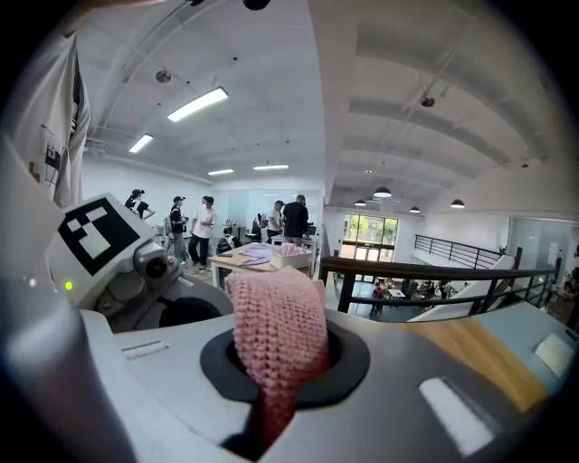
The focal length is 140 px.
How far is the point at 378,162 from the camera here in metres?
4.02

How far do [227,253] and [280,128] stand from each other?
12.744ft

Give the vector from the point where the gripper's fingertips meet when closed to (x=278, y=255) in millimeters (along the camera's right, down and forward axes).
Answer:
(-89, 127, 1071)

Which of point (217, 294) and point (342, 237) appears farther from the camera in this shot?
point (342, 237)

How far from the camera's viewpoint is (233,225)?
18.765 feet

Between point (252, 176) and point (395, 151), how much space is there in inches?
214.62

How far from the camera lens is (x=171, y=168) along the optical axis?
431.7 centimetres

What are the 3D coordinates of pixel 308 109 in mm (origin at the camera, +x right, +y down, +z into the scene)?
(456, -3026, 2609)

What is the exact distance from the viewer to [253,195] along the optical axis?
225.86 inches

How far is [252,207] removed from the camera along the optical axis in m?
5.79

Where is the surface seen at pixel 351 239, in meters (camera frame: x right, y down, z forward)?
(3.285, 0.228, 6.845)

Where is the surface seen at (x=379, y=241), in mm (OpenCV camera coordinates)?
(4813, 373, 6519)

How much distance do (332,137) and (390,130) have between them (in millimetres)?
2940

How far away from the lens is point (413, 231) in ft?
19.12

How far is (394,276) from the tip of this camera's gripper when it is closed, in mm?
832

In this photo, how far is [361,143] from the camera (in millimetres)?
3403

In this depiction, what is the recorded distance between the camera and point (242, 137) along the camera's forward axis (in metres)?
3.82

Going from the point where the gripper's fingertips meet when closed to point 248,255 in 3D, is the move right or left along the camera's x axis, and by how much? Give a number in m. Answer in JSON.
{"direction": "left", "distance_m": 0.461}

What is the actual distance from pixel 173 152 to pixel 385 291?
36.051ft

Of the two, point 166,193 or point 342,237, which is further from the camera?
point 342,237

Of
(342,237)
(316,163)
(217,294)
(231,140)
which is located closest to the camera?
(217,294)

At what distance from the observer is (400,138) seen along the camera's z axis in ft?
8.91

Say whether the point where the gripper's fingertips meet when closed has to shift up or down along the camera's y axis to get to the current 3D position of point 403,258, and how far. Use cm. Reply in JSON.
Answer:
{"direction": "down", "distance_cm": 120.8}

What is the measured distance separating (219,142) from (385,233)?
861.1 centimetres

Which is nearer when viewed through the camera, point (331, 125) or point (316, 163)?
point (331, 125)

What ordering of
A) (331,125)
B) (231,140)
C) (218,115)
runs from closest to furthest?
(331,125) < (218,115) < (231,140)

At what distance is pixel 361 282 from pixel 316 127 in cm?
706.3
